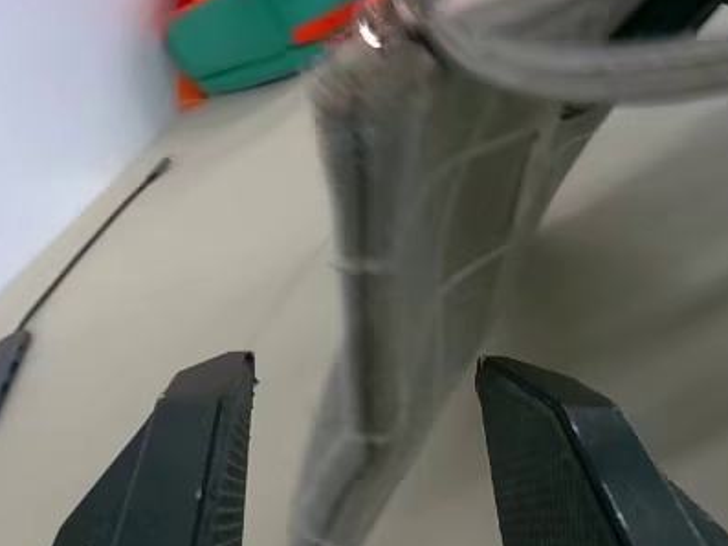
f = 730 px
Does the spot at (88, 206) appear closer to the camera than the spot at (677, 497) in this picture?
no
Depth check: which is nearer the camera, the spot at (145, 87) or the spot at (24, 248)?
spot at (24, 248)
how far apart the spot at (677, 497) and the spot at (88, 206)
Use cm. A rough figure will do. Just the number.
70
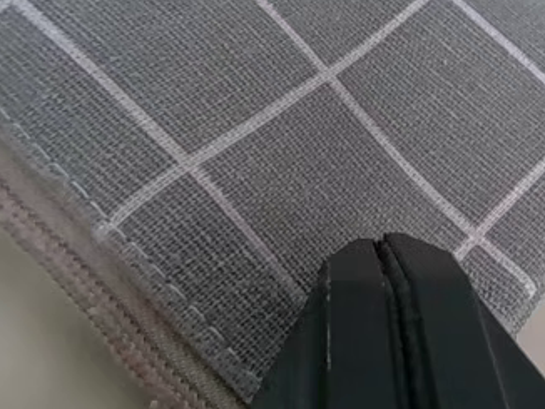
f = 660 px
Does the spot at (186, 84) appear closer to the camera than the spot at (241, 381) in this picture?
no
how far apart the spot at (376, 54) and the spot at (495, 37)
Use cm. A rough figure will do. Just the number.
3
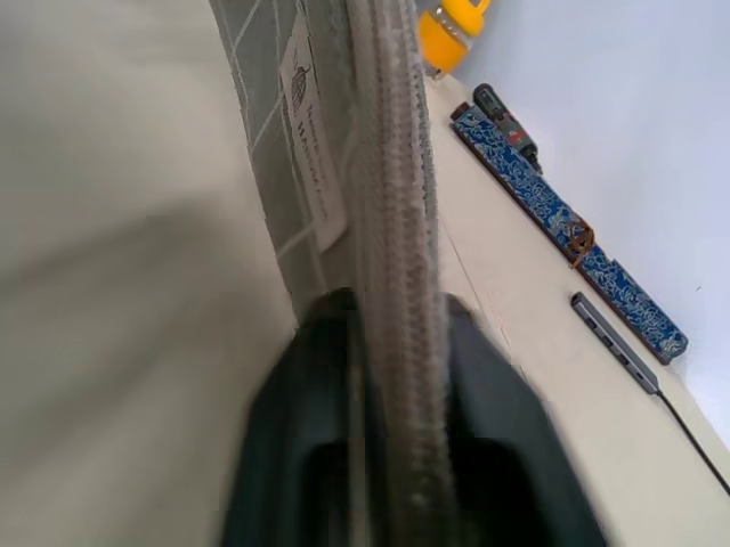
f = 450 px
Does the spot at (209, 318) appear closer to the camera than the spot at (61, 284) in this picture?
no
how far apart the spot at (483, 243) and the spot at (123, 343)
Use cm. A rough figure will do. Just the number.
30
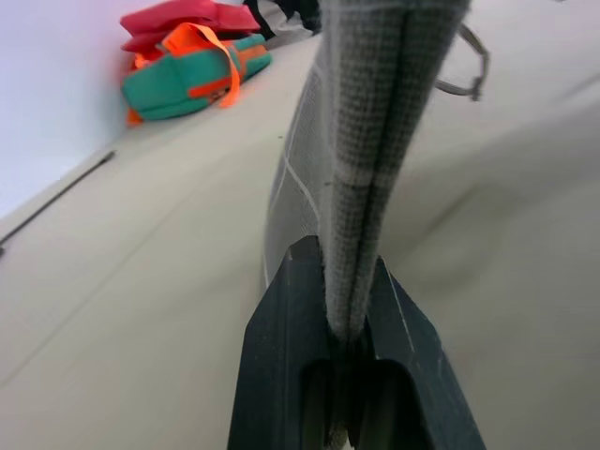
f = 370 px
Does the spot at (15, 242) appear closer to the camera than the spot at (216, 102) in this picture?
yes
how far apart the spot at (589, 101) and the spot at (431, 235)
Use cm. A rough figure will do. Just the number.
15
